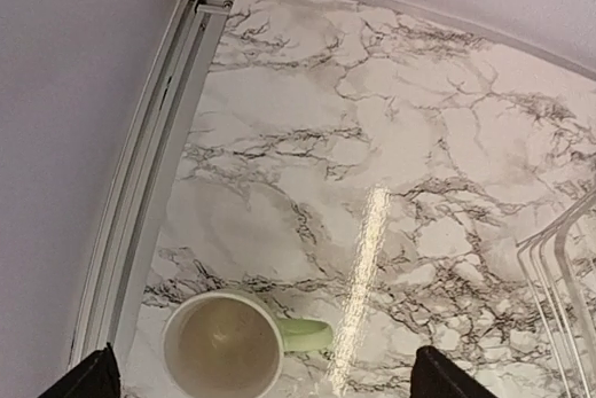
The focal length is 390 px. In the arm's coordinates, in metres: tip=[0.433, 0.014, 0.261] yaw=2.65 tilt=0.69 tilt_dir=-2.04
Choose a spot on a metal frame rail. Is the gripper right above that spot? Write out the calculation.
Metal frame rail: at (144, 223)
Spot straight below the gripper: (272, 303)
Gap right in the picture ≈ -0.122 m
Gap up in the picture ≈ 0.077 m
Picture right, in the arm's axes = (cos(yaw), sin(yaw)) = (cos(2.65), sin(2.65)) = (-0.882, 0.472)
Picture up, in the arm's axes = (-sin(yaw), cos(yaw)) = (-0.472, -0.882)
Move = gap right × picture right + gap up × picture up = -0.122 × (-0.882, 0.472) + 0.077 × (-0.472, -0.882) = (0.071, -0.125) m
Target = tip + move = (0.433, 0.014) + (0.071, -0.125) = (0.504, -0.111) m
Distance to move = √(0.071² + (-0.125)²) = 0.144 m
Lined up (within 0.02 m)? 0.144 ≥ 0.02, so no
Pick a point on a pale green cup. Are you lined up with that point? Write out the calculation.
Pale green cup: at (227, 348)
Spot straight below the gripper: (272, 303)
Gap right in the picture ≈ -0.041 m
Gap up in the picture ≈ -0.040 m
Picture right, in the arm's axes = (cos(yaw), sin(yaw)) = (cos(2.65), sin(2.65)) = (-0.882, 0.472)
Picture up, in the arm's axes = (-sin(yaw), cos(yaw)) = (-0.472, -0.882)
Move = gap right × picture right + gap up × picture up = -0.041 × (-0.882, 0.472) + (-0.040) × (-0.472, -0.882) = (0.055, 0.016) m
Target = tip + move = (0.433, 0.014) + (0.055, 0.016) = (0.488, 0.030) m
Distance to move = √(0.055² + 0.016²) = 0.057 m
Lined up (within 0.02 m)? 0.057 ≥ 0.02, so no
